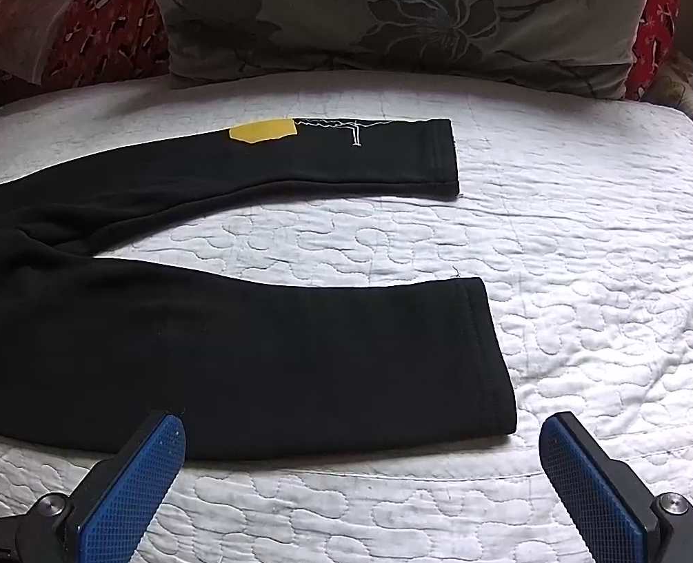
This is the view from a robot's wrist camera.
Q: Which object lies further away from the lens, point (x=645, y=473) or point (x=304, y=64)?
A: point (x=304, y=64)
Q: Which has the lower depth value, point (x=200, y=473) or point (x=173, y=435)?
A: point (x=173, y=435)
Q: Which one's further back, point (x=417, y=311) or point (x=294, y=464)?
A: point (x=417, y=311)
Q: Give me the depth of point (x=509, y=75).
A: approx. 47.8 cm
